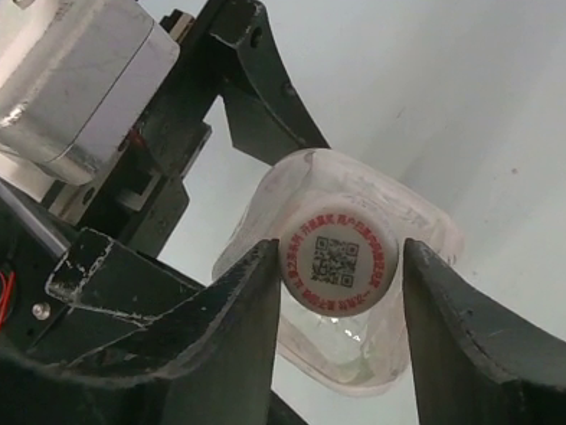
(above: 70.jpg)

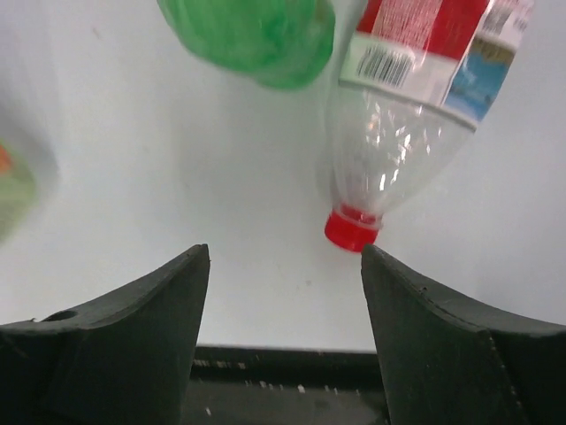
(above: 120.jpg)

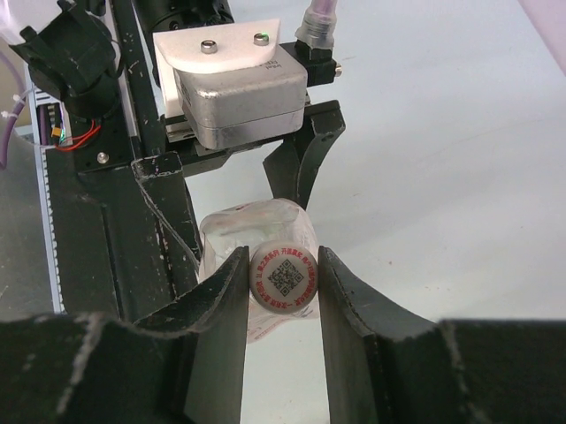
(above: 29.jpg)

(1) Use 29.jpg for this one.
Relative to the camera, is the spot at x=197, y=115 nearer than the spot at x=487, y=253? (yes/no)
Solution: Yes.
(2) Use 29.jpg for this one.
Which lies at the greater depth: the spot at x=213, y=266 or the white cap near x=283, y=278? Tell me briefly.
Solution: I'd go with the spot at x=213, y=266.
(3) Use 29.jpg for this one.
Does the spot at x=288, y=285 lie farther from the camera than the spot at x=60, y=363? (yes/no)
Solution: Yes.
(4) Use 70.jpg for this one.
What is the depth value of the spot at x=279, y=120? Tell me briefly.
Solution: Approximately 8.9 inches.
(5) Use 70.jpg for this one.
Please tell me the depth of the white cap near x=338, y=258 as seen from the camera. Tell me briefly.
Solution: About 5.6 inches from the camera.
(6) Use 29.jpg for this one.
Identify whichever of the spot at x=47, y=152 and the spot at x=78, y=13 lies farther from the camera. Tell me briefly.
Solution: The spot at x=47, y=152 is the farther one.
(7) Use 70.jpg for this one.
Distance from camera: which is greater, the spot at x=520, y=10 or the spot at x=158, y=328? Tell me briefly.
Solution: The spot at x=520, y=10 is further.
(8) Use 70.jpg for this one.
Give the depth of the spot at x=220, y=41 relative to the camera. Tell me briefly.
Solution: About 7.5 inches from the camera.
